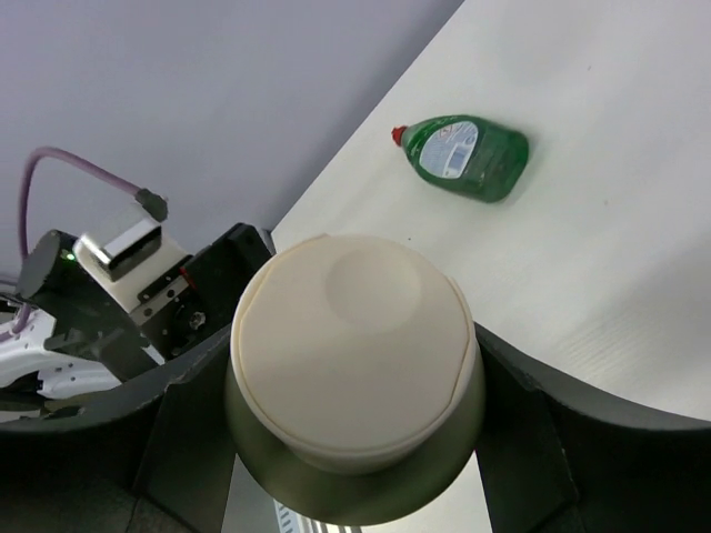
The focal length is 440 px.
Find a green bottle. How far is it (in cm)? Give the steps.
Pixel: (470, 156)
Endpoints: (445, 188), (469, 116)
Apparent span = √((469 − 445)² + (188 − 116)²) = 76 px
True span ≈ 9.1 cm
Distance from the camera = focal length × true span / apparent span = 440 × 9.1 / 76 = 52.7 cm
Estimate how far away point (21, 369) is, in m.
0.45
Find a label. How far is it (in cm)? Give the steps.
Pixel: (448, 150)
Endpoints: (435, 174), (461, 122)
Apparent span = √((461 − 435)² + (174 − 122)²) = 58 px
True span ≈ 6.9 cm
Distance from the camera = focal length × true span / apparent span = 440 × 6.9 / 58 = 52.3 cm
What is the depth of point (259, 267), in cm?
33.9
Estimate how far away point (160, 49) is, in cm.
58.4
